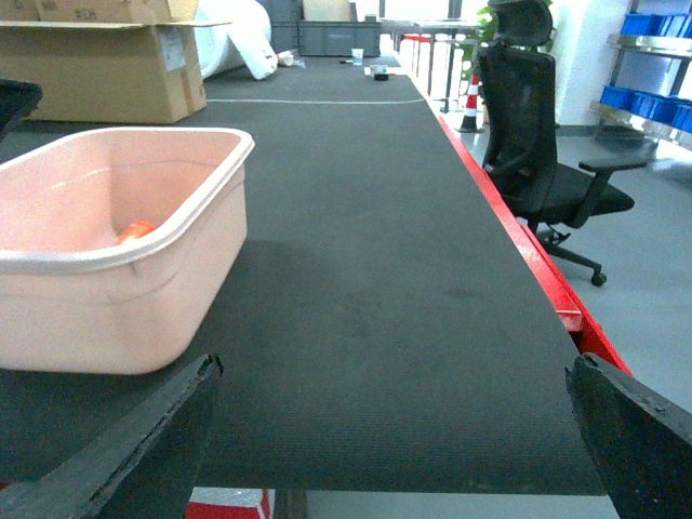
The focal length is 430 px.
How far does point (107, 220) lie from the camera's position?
0.58 meters

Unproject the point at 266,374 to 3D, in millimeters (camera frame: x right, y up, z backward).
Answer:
(-77, -95, -395)

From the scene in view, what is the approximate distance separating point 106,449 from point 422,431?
312mm

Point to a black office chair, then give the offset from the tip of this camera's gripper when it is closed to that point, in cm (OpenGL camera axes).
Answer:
[541,151], offset (67.8, 45.3, -145.8)

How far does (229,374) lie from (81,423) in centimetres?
12.1

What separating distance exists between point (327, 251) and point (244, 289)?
13.2 cm

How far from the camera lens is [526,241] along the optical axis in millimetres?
622

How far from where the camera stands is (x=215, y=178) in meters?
0.41

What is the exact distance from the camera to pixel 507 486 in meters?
0.33

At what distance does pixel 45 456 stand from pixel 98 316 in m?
0.12

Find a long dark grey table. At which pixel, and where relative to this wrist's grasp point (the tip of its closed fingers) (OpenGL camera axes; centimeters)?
(368,293), offset (1.0, -0.4, -40.3)

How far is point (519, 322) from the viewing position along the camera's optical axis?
0.46m

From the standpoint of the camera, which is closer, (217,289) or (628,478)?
(628,478)

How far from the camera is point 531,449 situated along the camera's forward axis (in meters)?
0.34

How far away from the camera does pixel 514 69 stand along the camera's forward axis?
4.892 ft

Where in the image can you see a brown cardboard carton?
(109,65)

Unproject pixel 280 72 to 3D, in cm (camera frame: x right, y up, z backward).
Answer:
(-35.2, 98.2, -214.1)

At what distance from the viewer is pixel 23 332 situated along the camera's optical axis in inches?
13.39

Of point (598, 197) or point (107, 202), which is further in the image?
point (598, 197)

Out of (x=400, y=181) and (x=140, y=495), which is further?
(x=400, y=181)
